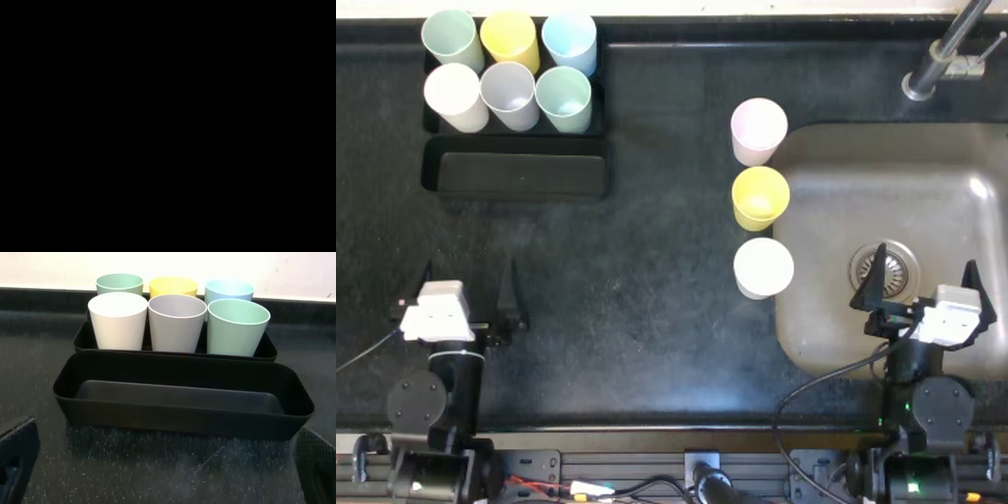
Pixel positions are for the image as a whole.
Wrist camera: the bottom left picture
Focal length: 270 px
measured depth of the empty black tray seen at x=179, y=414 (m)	0.265
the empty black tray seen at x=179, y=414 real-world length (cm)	26.3
